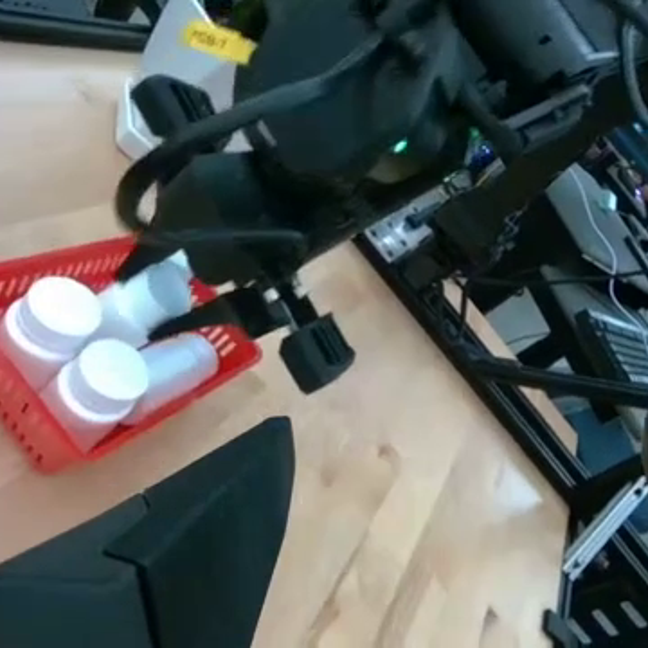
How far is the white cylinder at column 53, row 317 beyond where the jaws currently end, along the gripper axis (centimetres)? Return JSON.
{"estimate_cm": 17.5}

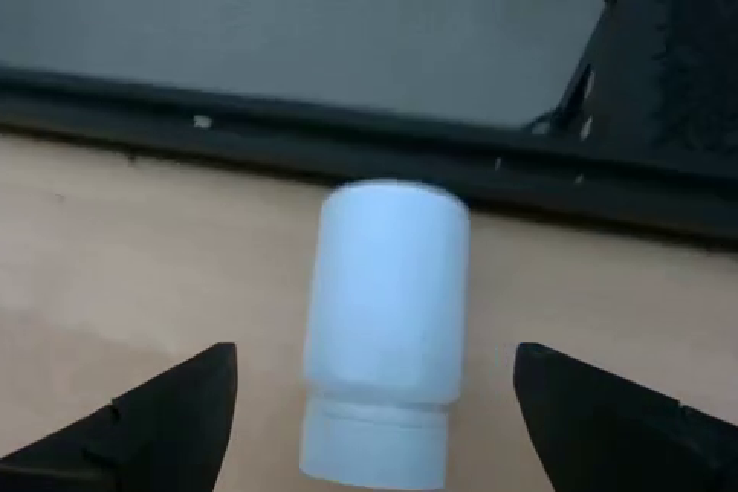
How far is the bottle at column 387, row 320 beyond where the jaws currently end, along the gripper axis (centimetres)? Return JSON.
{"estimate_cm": 1.6}

